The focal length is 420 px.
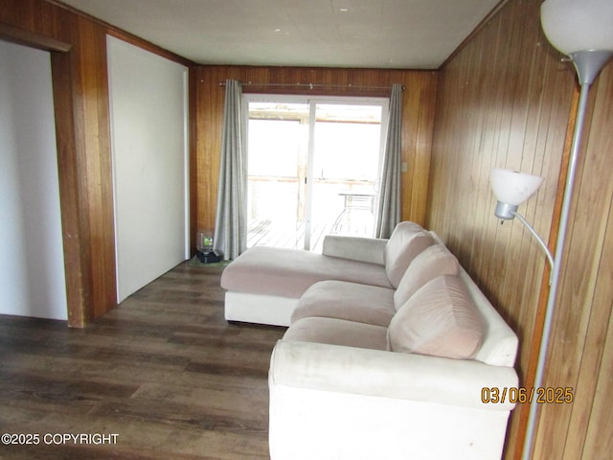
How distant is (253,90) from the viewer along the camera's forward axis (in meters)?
5.11

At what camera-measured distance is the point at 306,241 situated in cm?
540

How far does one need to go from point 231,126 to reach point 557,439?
14.4ft

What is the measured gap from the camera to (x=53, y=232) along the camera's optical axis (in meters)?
3.27

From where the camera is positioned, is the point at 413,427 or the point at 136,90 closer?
the point at 413,427

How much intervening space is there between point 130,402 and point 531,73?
2686 millimetres

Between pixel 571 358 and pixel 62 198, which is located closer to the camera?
pixel 571 358

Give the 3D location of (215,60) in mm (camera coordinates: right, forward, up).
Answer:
(-1042, 4809, 1926)

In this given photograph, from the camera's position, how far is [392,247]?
11.1ft

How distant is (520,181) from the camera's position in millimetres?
1355

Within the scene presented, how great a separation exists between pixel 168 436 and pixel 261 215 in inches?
183

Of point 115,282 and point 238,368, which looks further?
point 115,282

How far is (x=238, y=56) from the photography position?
448 centimetres

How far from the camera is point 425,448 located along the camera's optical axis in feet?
5.60

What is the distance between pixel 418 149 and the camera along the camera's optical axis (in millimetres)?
4941

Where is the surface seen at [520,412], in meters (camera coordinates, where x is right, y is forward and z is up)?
(0.89, 1.75, -0.76)

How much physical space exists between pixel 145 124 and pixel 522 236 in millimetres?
3442

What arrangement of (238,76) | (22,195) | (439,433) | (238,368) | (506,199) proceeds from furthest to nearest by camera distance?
(238,76) > (22,195) > (238,368) > (439,433) > (506,199)

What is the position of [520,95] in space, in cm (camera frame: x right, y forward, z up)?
(108, 214, 68)

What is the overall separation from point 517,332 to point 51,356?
281 cm

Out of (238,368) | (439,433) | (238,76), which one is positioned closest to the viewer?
(439,433)

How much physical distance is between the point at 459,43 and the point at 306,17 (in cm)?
137

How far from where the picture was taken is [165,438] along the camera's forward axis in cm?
208
